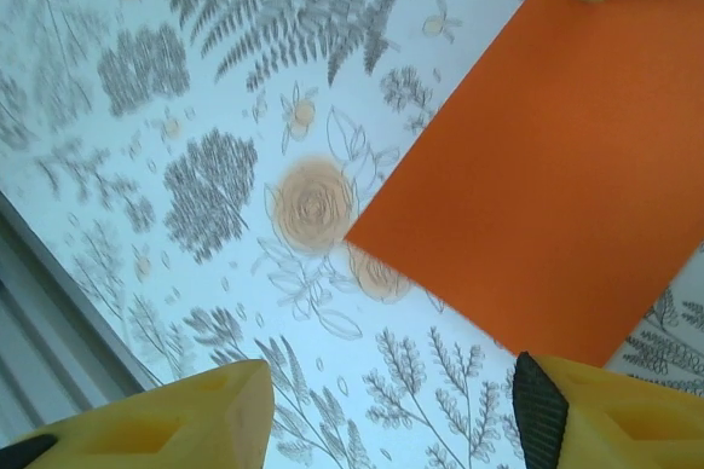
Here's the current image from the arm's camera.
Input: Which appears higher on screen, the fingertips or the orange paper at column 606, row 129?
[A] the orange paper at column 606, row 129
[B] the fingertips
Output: [A] the orange paper at column 606, row 129
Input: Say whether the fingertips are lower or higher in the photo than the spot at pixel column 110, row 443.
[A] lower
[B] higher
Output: [B] higher
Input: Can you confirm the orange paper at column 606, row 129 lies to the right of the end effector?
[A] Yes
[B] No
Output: [A] Yes
